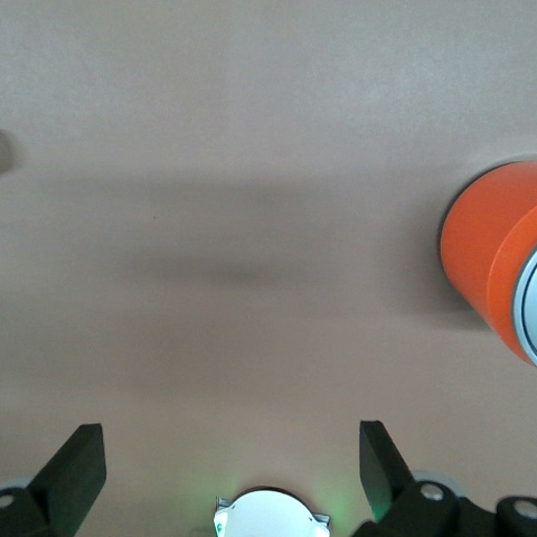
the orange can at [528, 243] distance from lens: 0.341 m
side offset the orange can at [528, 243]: right by 0.225 m
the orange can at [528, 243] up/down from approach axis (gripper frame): up by 0.060 m
